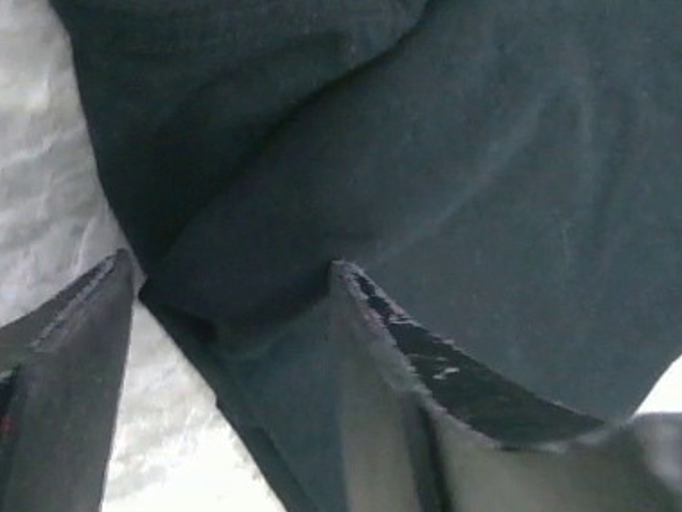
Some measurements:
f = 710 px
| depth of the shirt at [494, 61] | 18.2 cm |
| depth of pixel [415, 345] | 10.0 cm |
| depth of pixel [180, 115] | 14.3 cm |
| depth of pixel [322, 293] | 17.5 cm |
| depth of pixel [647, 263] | 27.8 cm |
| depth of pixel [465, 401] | 8.1 cm |
